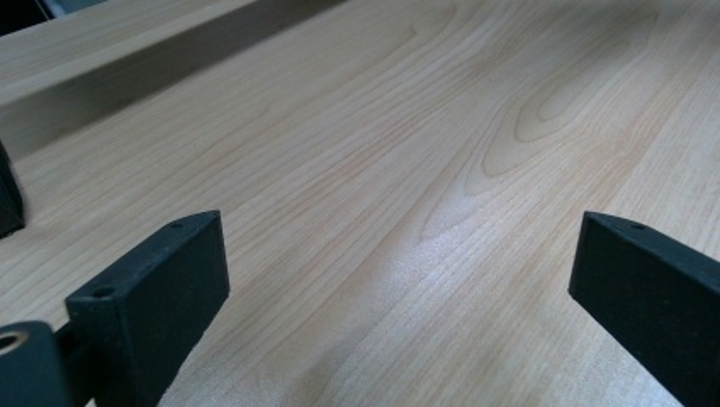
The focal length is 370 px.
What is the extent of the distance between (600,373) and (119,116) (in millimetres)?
247

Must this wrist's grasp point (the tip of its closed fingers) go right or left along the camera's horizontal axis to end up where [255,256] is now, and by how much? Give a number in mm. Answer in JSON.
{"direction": "left", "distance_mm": 47}

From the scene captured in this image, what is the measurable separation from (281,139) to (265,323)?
0.306ft

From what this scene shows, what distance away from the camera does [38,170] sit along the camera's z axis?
0.179 metres

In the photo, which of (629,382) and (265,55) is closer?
(629,382)

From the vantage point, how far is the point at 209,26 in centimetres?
28.9

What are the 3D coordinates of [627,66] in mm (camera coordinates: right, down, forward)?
(141, -72, 192)

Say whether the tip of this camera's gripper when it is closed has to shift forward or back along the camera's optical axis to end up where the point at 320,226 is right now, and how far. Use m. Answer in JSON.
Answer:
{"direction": "forward", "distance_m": 0.024}

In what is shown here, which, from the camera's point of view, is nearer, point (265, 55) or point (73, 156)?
point (73, 156)

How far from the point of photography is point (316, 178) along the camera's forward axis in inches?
6.12

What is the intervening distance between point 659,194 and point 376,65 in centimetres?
15.3

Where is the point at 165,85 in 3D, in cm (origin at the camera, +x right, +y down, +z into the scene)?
(-12.1, -7.4, 22.8)

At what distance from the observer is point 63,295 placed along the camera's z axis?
0.413ft

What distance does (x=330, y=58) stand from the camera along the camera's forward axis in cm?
23.1

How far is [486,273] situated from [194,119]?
166 mm

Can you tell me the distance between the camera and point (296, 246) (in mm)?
132

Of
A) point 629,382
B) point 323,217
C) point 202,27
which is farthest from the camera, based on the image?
point 202,27

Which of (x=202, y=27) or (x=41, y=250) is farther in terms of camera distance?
(x=202, y=27)

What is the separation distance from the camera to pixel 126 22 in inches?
12.38

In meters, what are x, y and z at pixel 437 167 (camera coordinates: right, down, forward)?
(0.032, -0.015, 0.154)

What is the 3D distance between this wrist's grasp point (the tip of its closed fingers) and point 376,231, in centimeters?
2.0

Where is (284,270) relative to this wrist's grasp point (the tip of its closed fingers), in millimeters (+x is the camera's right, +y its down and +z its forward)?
(-35, 15, 12)

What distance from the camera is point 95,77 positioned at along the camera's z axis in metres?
0.247

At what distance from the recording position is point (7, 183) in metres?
0.166

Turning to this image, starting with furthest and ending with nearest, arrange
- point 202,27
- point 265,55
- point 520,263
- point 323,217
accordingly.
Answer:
1. point 202,27
2. point 265,55
3. point 323,217
4. point 520,263

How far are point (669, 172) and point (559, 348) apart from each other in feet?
0.301

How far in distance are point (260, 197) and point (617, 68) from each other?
192 mm
